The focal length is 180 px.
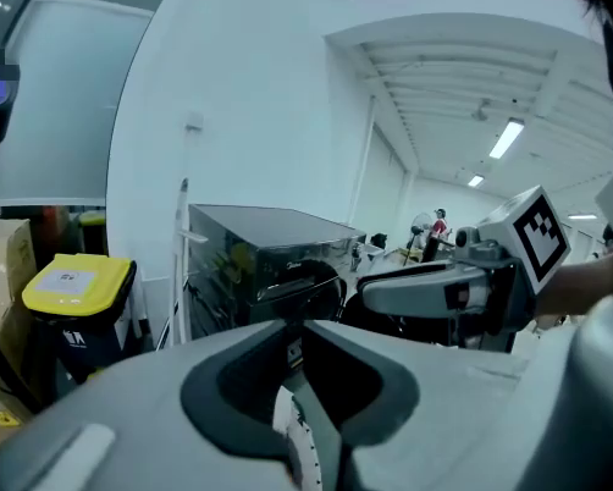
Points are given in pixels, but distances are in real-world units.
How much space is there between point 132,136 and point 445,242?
11.621ft

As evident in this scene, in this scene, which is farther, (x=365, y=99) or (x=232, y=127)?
(x=365, y=99)

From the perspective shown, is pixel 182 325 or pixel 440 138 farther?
pixel 440 138

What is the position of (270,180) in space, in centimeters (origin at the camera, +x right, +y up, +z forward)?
(-24.3, 44.5, 118.5)

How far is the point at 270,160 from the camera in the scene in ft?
3.682

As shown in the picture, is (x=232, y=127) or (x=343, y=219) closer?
(x=232, y=127)

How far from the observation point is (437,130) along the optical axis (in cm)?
244.8

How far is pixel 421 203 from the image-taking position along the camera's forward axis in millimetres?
4918

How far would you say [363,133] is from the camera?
6.454 ft

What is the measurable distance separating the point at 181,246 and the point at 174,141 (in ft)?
1.957

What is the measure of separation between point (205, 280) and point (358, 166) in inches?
84.26

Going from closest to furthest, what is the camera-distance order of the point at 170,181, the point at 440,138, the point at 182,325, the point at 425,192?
the point at 182,325, the point at 170,181, the point at 440,138, the point at 425,192

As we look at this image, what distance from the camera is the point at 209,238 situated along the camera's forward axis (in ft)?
1.659

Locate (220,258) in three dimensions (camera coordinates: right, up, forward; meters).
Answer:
(-0.229, -0.037, 0.462)

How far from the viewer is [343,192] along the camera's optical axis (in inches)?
79.75

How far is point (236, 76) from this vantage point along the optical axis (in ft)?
2.370

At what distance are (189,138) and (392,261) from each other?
4.921 m

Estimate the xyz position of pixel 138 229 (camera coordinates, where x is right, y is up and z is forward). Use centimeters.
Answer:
(-77.8, 6.3, 66.1)

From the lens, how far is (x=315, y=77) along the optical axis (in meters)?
1.116

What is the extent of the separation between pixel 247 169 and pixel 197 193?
33.9 cm

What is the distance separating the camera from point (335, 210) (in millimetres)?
2009

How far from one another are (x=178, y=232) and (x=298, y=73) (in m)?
1.349

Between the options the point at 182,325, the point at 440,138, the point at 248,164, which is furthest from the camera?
the point at 440,138
